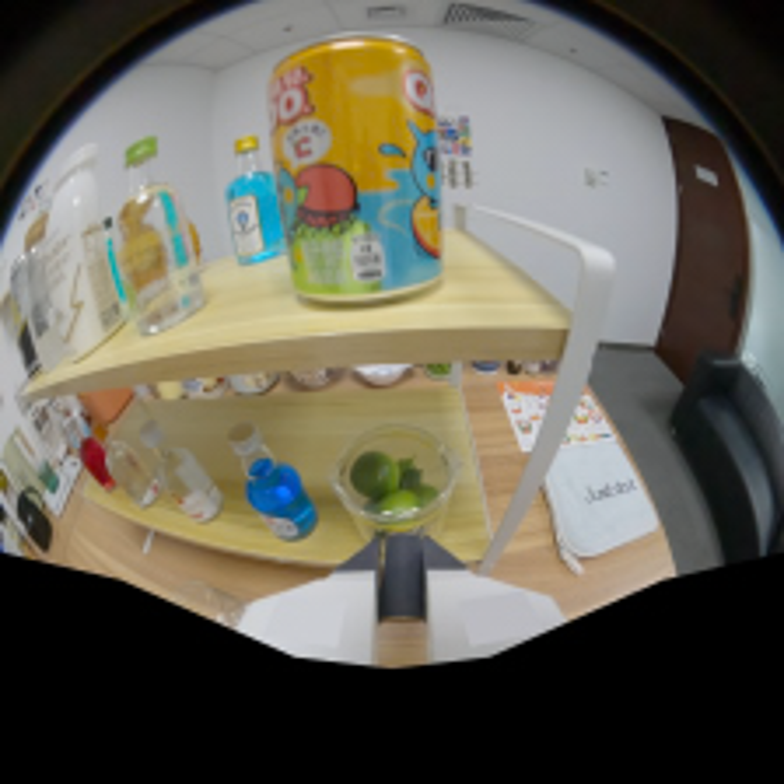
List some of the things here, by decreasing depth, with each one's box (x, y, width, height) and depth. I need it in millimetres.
clear glass bottle: [140, 420, 84, 102], 181 mm
blue liquid bottle: [228, 424, 90, 118], 173 mm
blue liquid bottle: [224, 136, 63, 130], 154 mm
wooden two-tier shelf: [24, 231, 546, 336], 88 mm

